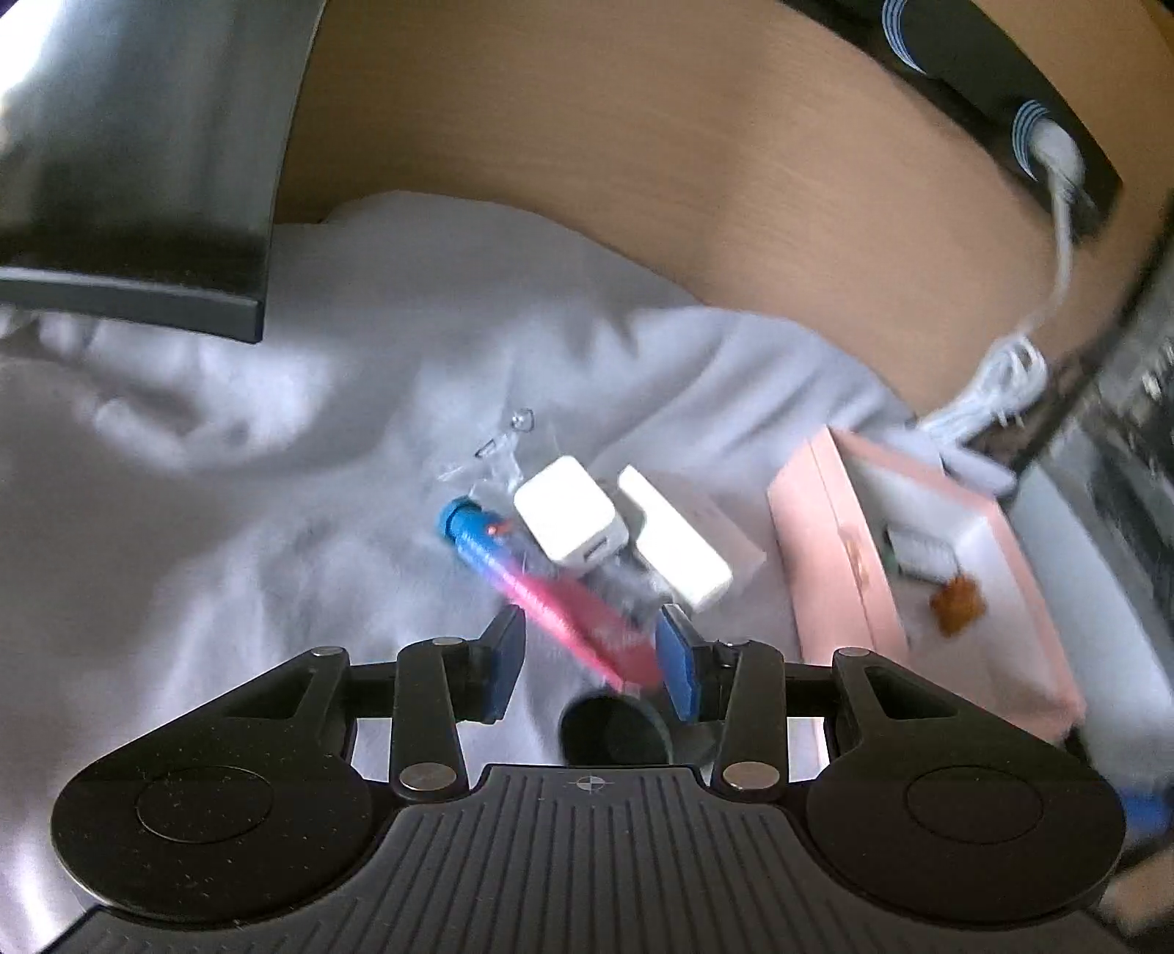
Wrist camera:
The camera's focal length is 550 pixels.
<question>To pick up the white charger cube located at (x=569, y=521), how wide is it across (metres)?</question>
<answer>0.035</answer>
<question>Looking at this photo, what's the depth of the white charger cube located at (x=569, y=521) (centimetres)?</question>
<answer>22.5</answer>
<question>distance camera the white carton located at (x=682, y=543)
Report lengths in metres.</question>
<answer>0.230</answer>
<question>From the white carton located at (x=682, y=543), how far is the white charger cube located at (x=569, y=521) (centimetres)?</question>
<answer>4.9</answer>
